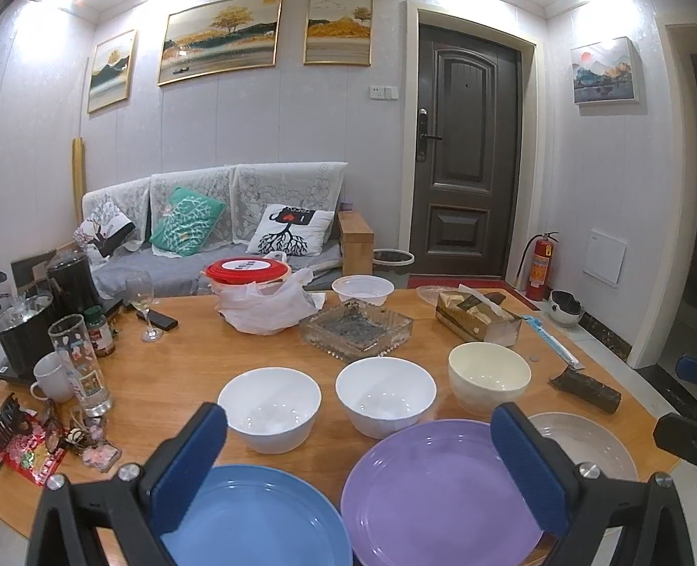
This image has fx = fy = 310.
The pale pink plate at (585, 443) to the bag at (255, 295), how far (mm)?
576 millimetres.

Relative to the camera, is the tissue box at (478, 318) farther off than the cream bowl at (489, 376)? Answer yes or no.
Yes.

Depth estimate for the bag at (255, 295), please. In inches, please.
21.2 inches.

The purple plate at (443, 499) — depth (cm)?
24.8 centimetres.

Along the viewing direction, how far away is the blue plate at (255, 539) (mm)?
204 millimetres.

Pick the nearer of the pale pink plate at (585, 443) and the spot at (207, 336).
The pale pink plate at (585, 443).

